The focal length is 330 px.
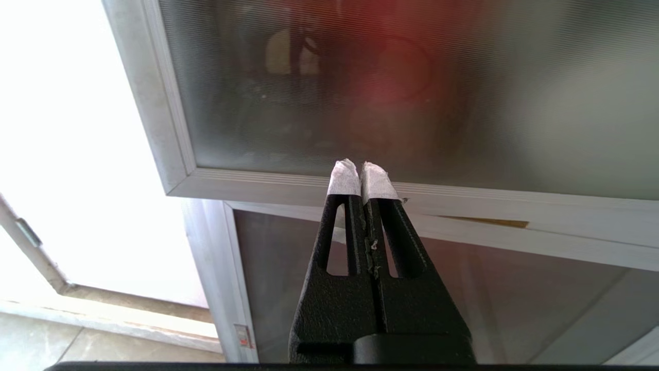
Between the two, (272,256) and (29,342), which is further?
(29,342)

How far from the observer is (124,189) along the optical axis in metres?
0.705

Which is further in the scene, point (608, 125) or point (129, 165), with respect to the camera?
point (129, 165)

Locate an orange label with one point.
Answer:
(484,221)

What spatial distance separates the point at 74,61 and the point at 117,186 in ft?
0.885

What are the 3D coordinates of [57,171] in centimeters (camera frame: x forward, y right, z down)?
(70.4, -58.2, -3.0)

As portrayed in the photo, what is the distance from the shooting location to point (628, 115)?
27.3cm

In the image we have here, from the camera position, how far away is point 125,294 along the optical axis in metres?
1.006

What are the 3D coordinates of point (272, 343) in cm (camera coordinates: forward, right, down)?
(61.0, -10.7, 29.2)

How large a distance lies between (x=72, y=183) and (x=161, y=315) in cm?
47.8

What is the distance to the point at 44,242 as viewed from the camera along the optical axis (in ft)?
2.925

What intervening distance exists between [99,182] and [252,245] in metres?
0.499

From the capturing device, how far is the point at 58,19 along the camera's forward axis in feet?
1.621

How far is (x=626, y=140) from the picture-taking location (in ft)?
0.931

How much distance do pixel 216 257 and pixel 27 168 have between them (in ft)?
1.930

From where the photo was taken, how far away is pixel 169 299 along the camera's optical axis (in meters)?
0.980

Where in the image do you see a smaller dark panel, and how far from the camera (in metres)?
(515,298), 0.406 metres

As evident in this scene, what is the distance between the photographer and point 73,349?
3.439 feet

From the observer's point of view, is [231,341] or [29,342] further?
[29,342]
